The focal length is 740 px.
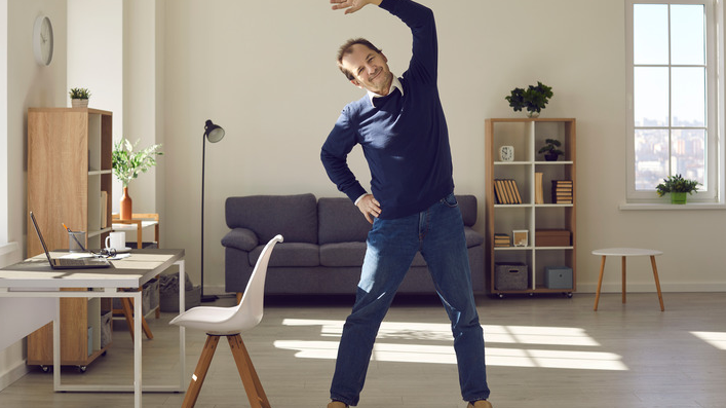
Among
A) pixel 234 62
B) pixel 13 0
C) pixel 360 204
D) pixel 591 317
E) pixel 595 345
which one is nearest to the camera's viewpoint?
pixel 360 204

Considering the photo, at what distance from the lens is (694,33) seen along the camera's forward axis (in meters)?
6.96

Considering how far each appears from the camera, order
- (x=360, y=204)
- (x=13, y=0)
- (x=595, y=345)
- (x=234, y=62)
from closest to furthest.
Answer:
(x=360, y=204) → (x=13, y=0) → (x=595, y=345) → (x=234, y=62)

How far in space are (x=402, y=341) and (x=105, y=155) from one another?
2.17 m

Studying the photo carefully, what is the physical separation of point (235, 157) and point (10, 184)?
3.12 metres

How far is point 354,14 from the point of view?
6848 mm

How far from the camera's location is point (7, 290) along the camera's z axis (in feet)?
9.19

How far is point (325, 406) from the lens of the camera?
11.3 feet

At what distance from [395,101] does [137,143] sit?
368 centimetres

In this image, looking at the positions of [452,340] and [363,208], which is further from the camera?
[452,340]

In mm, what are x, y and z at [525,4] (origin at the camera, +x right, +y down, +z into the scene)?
(1497, -1839, 6875)

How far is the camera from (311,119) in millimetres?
6847

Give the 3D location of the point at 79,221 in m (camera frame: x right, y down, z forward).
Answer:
(-1.52, 0.09, 3.98)

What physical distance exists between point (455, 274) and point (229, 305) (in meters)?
3.43

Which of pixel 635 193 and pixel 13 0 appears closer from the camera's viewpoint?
pixel 13 0

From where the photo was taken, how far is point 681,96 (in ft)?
22.8

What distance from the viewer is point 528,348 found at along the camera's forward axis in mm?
4611

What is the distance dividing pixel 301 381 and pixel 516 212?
3579 millimetres

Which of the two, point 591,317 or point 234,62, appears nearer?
point 591,317

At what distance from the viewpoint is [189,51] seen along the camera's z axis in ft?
22.3

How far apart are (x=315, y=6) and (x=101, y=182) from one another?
3120 millimetres

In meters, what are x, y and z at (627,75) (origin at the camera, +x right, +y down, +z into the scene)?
(2.45, -1.19, 6.91)

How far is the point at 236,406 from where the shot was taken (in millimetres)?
3445
